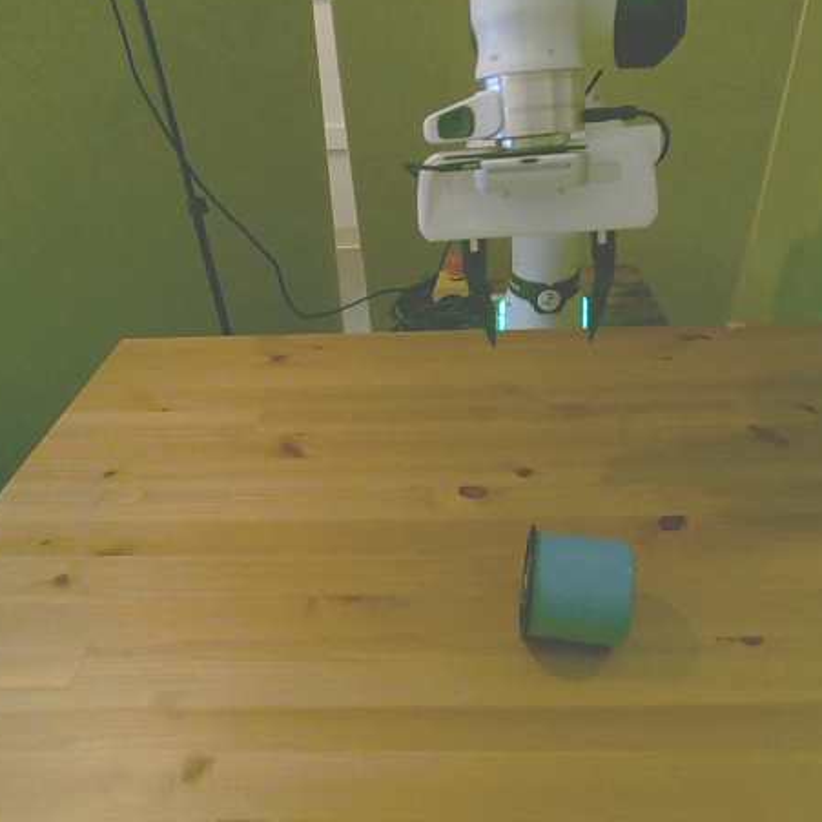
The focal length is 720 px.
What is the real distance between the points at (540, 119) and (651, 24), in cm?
13.4
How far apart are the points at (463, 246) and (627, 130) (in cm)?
16.0
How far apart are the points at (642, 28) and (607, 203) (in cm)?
14.5
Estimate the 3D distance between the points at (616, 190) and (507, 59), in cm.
13.2
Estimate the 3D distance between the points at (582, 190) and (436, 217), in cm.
12.2
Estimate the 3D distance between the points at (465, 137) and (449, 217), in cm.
6.7
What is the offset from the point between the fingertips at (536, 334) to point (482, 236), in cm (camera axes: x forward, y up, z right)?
-3.2, 8.2, -5.1
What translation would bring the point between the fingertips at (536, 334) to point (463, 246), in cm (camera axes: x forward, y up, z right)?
-2.6, 7.3, -6.6
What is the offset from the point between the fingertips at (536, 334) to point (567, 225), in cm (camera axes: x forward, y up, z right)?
-5.3, 8.6, 1.8
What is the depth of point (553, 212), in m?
0.586
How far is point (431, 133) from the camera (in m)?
0.569
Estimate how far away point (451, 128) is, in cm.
56.4
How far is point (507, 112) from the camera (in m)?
0.545
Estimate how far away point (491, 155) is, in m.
0.577
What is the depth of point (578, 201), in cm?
58.0
